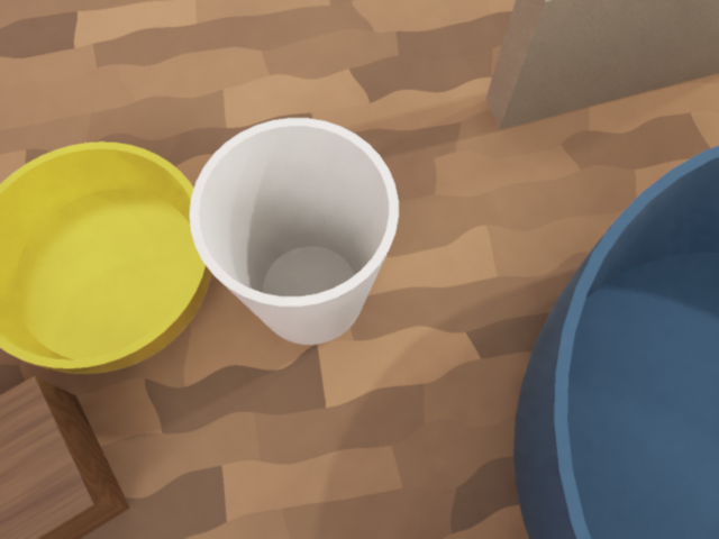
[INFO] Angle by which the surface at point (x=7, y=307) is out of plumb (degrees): 21°
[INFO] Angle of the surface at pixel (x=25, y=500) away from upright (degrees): 90°
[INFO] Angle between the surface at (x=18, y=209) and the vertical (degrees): 10°
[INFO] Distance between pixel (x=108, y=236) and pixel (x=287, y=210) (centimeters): 8.7 cm
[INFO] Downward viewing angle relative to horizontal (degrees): 69°
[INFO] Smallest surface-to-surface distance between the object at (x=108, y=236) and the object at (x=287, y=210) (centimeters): 1.1 cm
